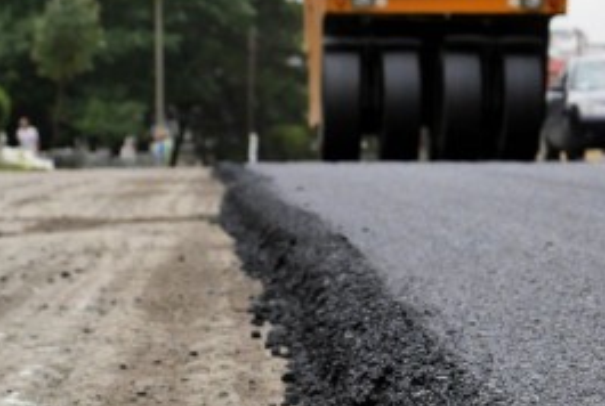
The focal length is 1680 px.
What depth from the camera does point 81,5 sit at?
1852 inches

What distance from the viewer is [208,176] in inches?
574

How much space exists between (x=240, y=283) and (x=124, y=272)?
2.02 ft

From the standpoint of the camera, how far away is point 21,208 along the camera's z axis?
1014 cm

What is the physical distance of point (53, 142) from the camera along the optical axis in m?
52.3

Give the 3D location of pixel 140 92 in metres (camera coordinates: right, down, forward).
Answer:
(-5.48, -3.76, 57.89)

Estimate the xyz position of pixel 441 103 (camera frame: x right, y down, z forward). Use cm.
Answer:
(137, -98, 1654)

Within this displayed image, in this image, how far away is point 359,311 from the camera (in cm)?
437

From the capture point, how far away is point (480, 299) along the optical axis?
4316 mm

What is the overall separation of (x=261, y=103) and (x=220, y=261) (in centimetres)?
6260

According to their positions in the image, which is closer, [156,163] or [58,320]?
[58,320]

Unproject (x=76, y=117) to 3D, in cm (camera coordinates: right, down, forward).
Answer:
(-721, -275, 5482)

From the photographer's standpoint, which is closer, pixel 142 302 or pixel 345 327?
pixel 345 327

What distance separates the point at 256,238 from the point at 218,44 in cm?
5566

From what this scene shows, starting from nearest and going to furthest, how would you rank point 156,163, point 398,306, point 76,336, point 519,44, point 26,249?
point 398,306 → point 76,336 → point 26,249 → point 519,44 → point 156,163

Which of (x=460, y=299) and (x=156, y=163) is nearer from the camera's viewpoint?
(x=460, y=299)

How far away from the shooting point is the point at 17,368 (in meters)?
4.49

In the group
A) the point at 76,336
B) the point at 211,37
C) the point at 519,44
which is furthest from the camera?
the point at 211,37

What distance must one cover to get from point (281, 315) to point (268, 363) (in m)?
0.67

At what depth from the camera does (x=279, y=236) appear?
6.91 m

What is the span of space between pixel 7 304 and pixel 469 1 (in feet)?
34.8

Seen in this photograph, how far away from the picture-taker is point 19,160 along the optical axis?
130ft

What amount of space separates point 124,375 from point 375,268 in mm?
1001
